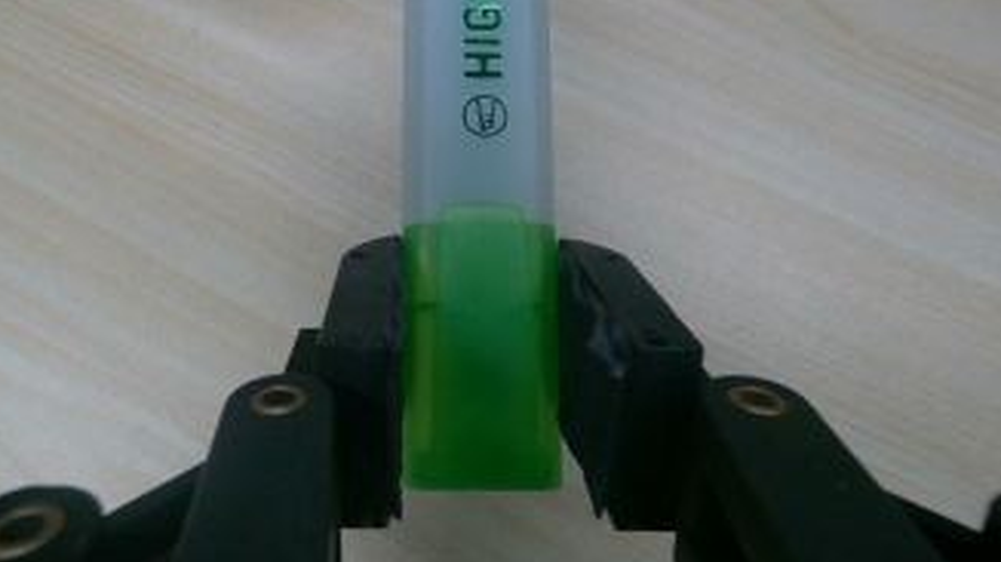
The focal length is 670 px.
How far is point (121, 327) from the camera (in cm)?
14.9
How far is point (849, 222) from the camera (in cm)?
15.2
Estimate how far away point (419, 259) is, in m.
0.10
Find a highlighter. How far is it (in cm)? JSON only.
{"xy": [480, 188], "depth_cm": 9.7}
